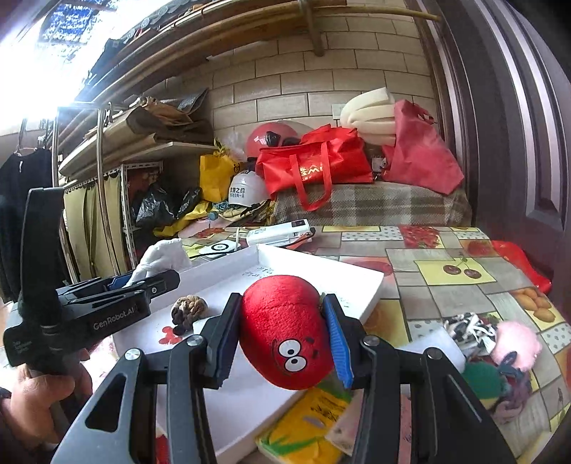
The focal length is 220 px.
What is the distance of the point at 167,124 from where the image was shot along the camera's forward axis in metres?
0.79

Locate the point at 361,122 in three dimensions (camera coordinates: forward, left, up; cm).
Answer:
(69.7, -29.1, 44.2)

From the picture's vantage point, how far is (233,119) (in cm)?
106.2

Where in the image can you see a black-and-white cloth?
(468, 325)

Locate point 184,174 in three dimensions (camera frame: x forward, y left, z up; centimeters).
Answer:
(114.5, 57.5, 38.9)

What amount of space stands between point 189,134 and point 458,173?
3.715 ft

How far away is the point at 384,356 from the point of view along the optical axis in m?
0.07

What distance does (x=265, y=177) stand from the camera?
30.97 inches

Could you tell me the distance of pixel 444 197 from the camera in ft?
1.86

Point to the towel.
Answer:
[161, 257]

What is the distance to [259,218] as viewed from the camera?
2.905 ft

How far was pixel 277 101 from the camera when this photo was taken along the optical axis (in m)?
0.98

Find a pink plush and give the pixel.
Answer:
(518,339)

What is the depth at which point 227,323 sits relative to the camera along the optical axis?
9.1 centimetres

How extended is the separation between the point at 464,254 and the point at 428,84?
0.97 metres

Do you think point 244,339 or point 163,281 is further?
point 163,281

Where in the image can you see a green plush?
[485, 378]

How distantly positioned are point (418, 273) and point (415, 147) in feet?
1.62

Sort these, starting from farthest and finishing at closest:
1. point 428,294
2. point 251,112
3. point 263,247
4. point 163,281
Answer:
point 251,112
point 263,247
point 428,294
point 163,281

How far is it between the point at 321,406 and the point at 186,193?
1.04m

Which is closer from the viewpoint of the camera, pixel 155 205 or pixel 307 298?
pixel 307 298

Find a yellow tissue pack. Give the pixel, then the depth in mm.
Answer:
(307,428), 104 mm
